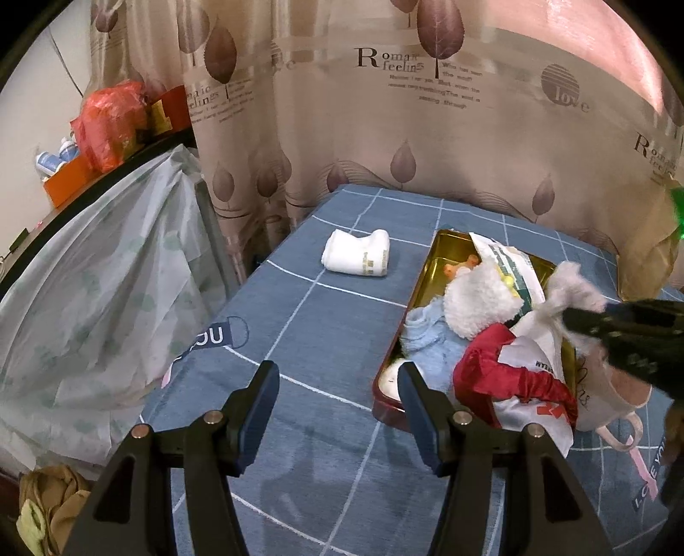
Q1. Who is nearer to the camera, the rolled white sock at (357,257) or the white fluffy toy at (479,304)?
A1. the white fluffy toy

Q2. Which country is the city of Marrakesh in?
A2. Marrakesh is in Morocco.

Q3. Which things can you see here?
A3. There is a gold-lined container of soft items, a rolled white cloth, a blue covering with white lines, a patterned curtain, a red plastic bag and black gripper jaws.

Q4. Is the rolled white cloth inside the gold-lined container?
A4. No, it is lying on the blue covering outside the container.

Q5. In the actual world, the rolled white sock at (357,257) is how far from the white fluffy toy at (479,304)?
A5. ~165 mm

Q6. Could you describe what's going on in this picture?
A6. Black gripper jaws reach over a blue covered surface where a container is heaped with soft items, with a leaf-patterned curtain behind it.

